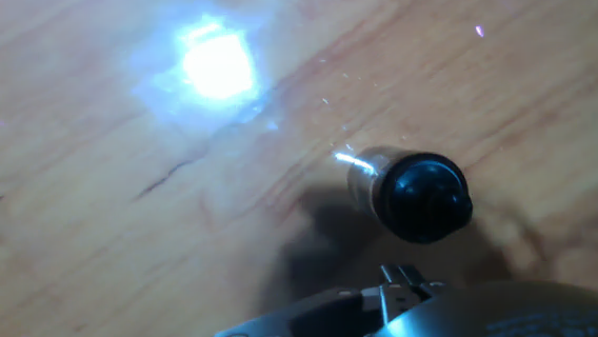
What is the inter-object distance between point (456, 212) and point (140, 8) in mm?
300

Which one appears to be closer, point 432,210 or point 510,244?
point 432,210

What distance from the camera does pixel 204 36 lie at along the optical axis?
40.8cm

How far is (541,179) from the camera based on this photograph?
0.45 metres

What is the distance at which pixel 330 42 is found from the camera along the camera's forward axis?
0.42m

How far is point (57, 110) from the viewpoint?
40.2cm

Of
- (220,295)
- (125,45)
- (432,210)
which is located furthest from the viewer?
(220,295)

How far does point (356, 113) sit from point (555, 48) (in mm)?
199

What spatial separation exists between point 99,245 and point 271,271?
0.15 meters

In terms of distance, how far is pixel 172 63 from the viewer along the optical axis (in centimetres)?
40.7

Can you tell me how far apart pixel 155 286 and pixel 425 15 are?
34.0 centimetres

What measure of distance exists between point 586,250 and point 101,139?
46.6 centimetres

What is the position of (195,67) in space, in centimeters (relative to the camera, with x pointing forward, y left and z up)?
(41.0, 8.8, 8.6)

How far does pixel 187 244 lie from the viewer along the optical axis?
1.388 ft

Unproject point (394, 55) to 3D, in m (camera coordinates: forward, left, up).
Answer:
(0.425, -0.086, 0.102)

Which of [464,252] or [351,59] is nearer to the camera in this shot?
[351,59]

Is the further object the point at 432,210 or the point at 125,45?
the point at 125,45

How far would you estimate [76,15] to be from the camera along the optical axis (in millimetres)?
397

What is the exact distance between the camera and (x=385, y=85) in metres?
0.43

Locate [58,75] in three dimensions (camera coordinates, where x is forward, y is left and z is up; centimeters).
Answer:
(40.0, 19.7, 7.6)

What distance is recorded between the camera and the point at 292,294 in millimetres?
439

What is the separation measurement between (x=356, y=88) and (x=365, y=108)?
2.0cm

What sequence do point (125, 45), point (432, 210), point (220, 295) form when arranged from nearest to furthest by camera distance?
point (432, 210) → point (125, 45) → point (220, 295)
